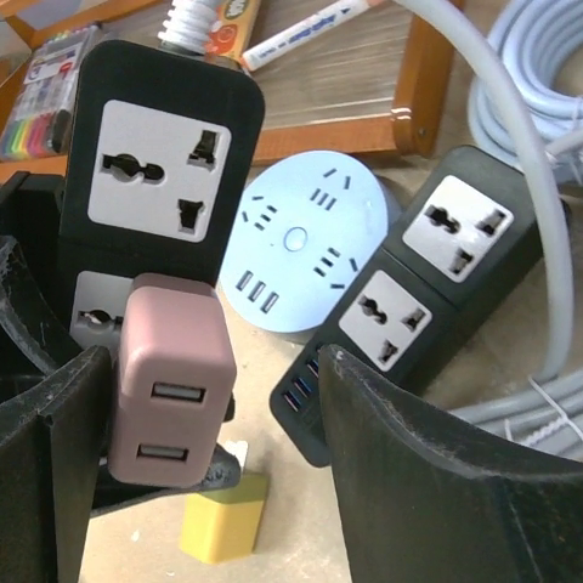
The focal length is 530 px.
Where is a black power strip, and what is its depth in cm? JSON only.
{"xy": [456, 255], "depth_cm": 21.7}
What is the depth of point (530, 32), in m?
0.24
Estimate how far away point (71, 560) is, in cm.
10.7
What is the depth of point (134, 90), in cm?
13.1
